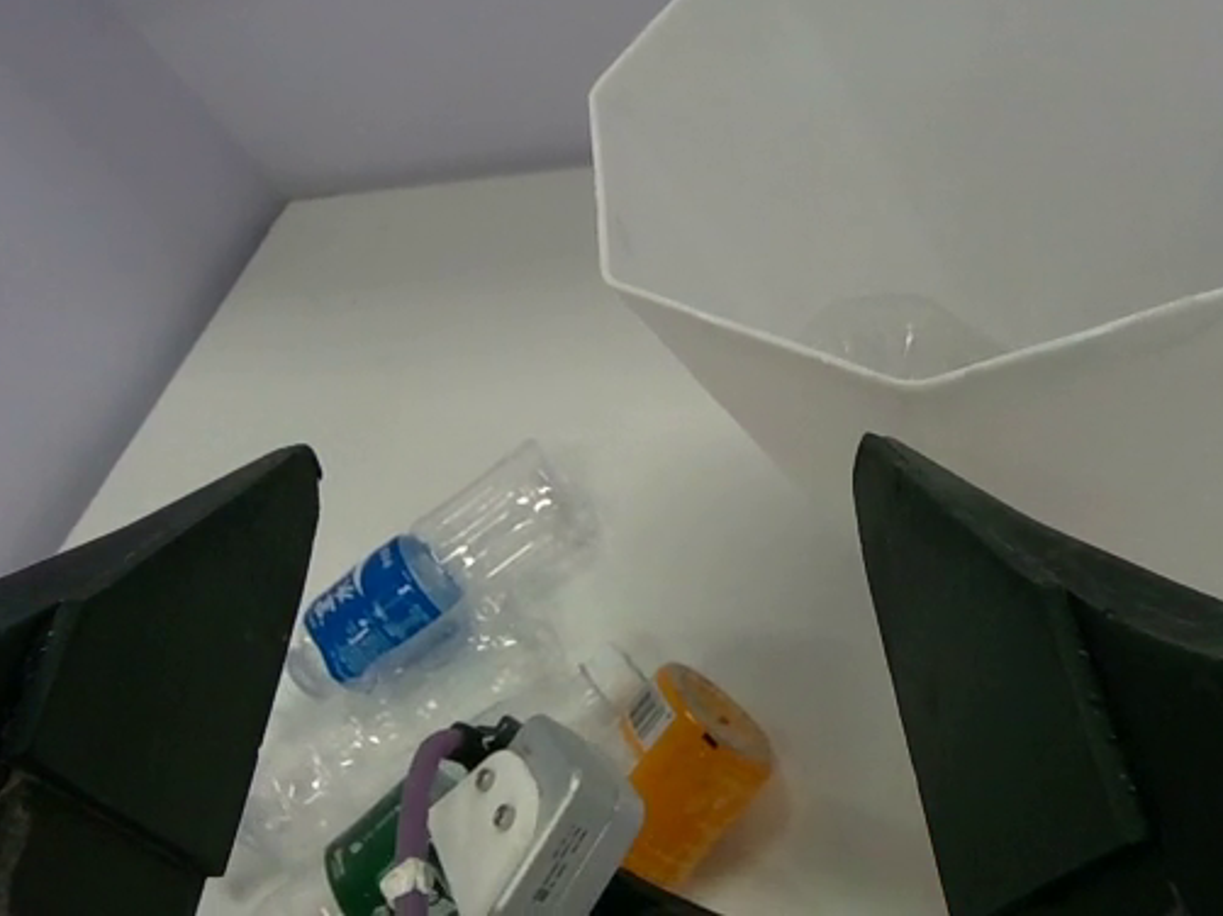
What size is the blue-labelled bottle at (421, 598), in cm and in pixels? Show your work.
True size ≈ 18.3 cm
Endpoints: (299, 686), (571, 492)
Apparent size = √((571 - 299)² + (686 - 492)²) = 334 px
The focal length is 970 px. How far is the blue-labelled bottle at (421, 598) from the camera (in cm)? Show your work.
Distance = focal length · true size / apparent size = 970 · 18.3 / 334 = 53.1 cm
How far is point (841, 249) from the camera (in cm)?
38.4
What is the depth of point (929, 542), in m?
0.11
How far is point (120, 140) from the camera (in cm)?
85.6
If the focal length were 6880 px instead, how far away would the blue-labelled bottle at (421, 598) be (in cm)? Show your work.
Distance = focal length · true size / apparent size = 6880 · 18.3 / 334 = 377.0 cm
